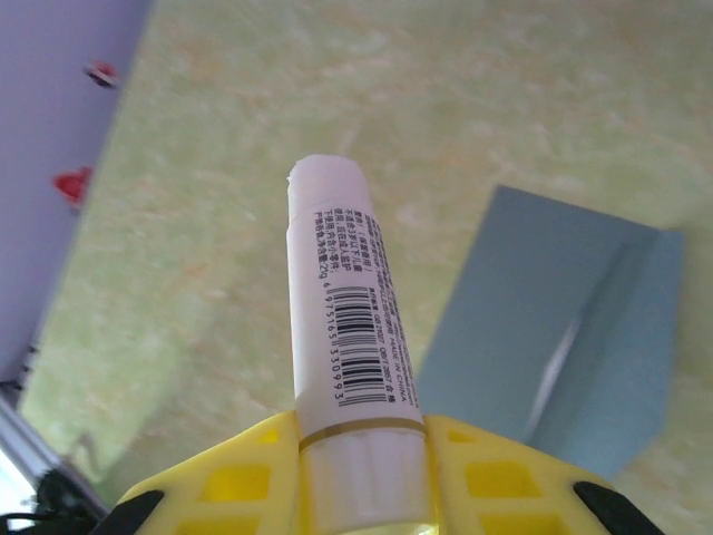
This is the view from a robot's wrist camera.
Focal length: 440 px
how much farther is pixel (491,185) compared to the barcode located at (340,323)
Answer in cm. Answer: My estimate is 24.6 cm.
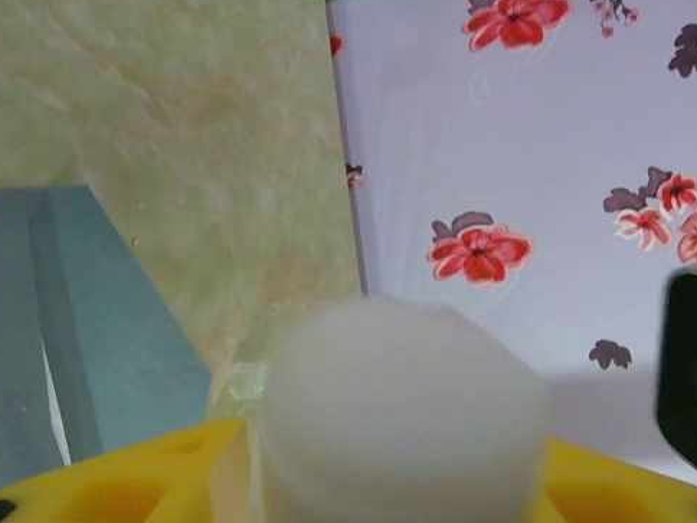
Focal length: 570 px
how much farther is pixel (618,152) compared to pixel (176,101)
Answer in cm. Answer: My estimate is 23.2 cm.
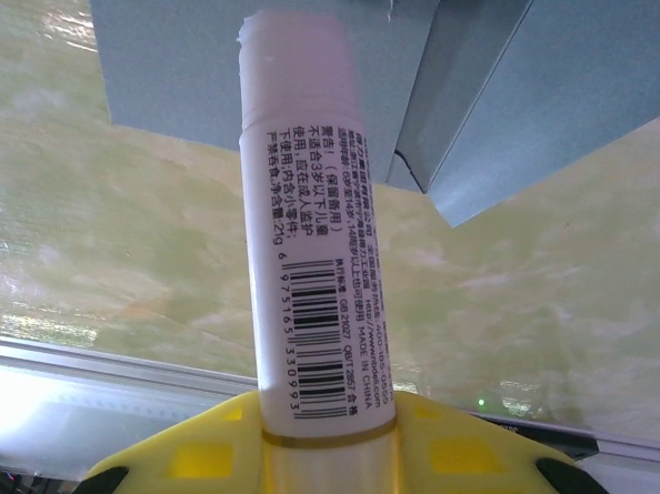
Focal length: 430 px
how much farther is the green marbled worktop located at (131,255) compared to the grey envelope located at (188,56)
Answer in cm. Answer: My estimate is 8.2 cm.
